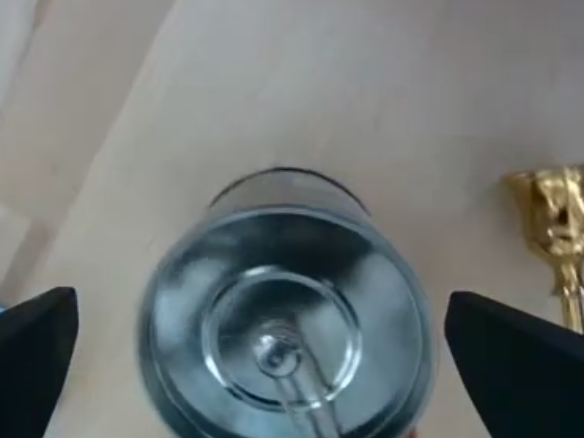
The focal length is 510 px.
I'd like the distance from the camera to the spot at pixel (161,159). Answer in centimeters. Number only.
20.8
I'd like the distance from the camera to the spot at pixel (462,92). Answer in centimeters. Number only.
20.5
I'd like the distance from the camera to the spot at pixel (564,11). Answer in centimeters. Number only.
20.0
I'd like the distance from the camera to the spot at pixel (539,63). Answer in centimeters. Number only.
20.3
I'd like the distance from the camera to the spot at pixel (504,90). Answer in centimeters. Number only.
20.5
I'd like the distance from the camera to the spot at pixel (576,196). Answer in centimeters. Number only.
18.7
